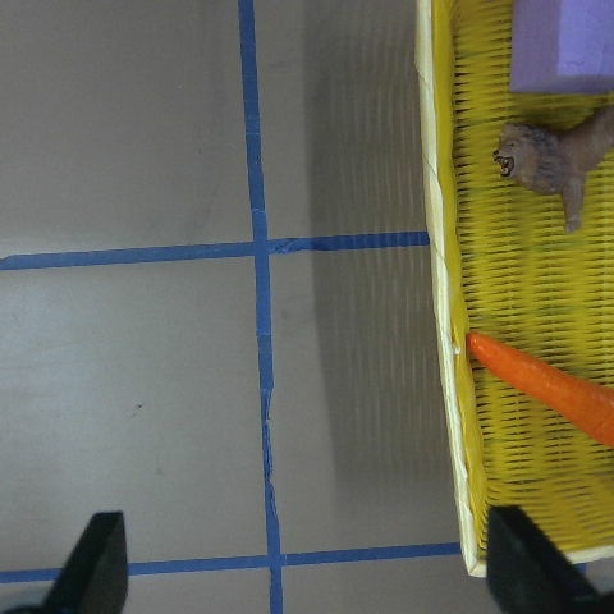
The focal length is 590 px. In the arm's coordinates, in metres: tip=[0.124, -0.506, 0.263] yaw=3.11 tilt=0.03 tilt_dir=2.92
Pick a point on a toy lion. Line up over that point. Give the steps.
Toy lion: pixel (546, 160)
Where the gripper would land: (267, 350)
Error right in the image ≈ 0.173 m
Error up in the image ≈ 0.123 m
Image right, in the arm's axes = (cos(yaw), sin(yaw)) = (cos(3.11), sin(3.11)) = (-1.000, 0.032)
Image up, in the arm's axes = (-sin(yaw), cos(yaw)) = (-0.032, -1.000)
Move = error right * image right + error up * image up = 0.173 * (-1.000, 0.032) + 0.123 * (-0.032, -1.000) = (-0.177, -0.117) m
Goal = tip + move = (0.124, -0.506) + (-0.177, -0.117) = (-0.053, -0.623) m
Distance to move = sqrt((-0.177)^2 + (-0.117)^2) = 0.212 m
Lined up before moving (within 0.02 m)? 0.212 >= 0.02, so no
